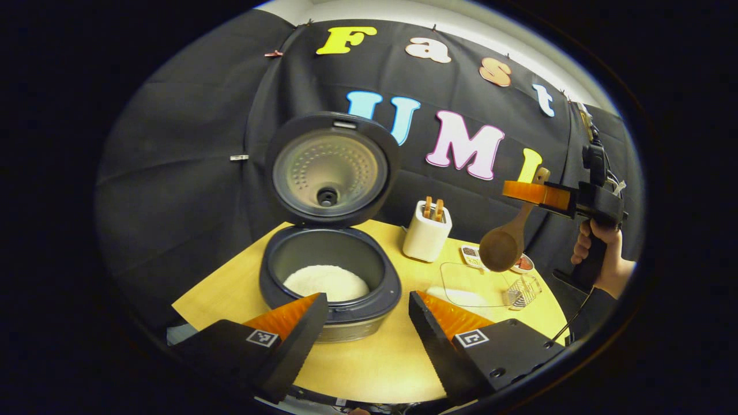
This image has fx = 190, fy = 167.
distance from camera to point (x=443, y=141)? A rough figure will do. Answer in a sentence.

Looking through the camera, point (x=443, y=141) is about 74 cm away.

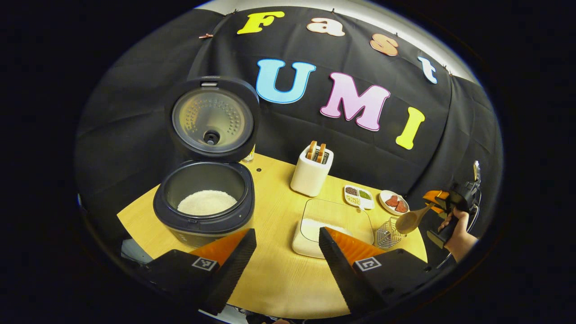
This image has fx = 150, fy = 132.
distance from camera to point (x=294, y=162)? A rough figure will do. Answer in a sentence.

Looking through the camera, point (x=294, y=162) is about 85 cm away.

